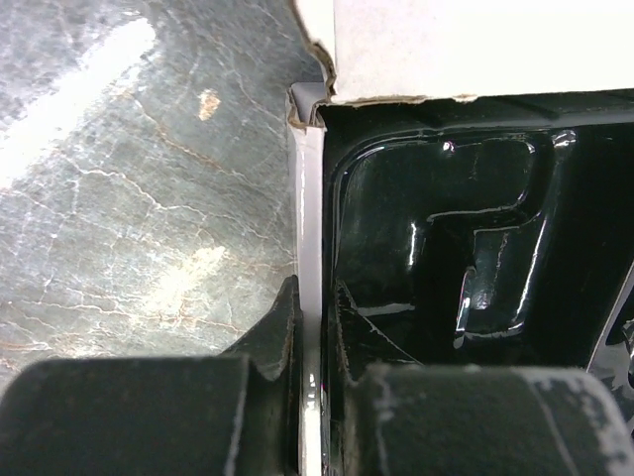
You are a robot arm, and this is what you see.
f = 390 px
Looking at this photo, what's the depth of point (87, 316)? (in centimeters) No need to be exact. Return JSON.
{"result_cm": 16}
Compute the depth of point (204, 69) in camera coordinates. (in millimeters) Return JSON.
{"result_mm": 127}
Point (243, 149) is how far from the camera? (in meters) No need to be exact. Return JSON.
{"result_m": 0.14}
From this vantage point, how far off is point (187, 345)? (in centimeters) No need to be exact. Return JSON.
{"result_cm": 18}
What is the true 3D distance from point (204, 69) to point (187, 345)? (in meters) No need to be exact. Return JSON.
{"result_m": 0.12}
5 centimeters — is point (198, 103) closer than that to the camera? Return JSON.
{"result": false}
